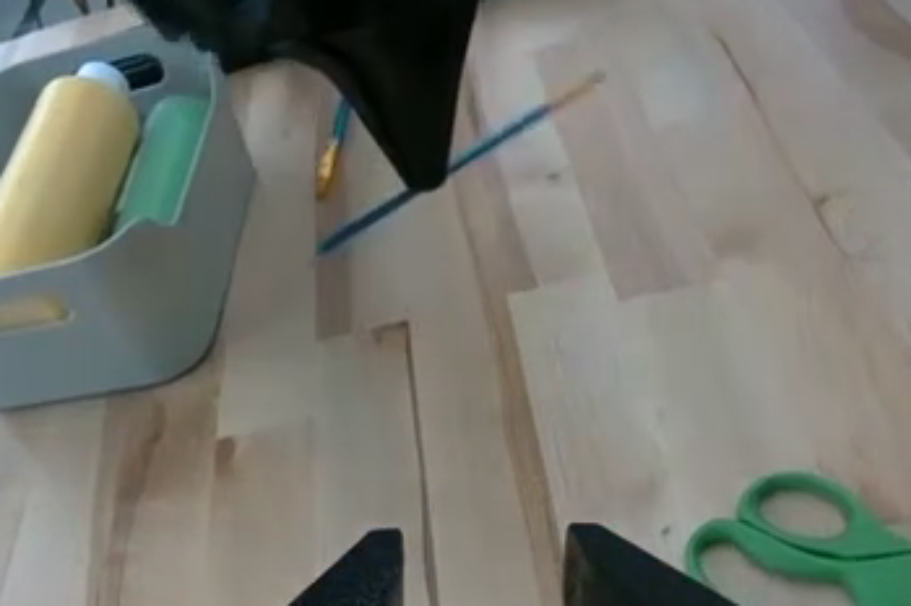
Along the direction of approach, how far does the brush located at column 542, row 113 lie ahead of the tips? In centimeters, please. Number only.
37.7
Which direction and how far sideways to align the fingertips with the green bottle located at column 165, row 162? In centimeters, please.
12.8 left
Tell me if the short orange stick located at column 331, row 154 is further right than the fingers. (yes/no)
No.
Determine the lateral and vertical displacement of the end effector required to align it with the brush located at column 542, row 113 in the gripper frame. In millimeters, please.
61 right; 53 up
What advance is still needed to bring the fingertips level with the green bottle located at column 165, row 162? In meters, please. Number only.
0.328
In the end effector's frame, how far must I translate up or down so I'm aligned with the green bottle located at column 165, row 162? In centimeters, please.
3.1 up
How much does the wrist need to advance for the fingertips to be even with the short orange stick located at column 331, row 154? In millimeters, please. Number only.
394
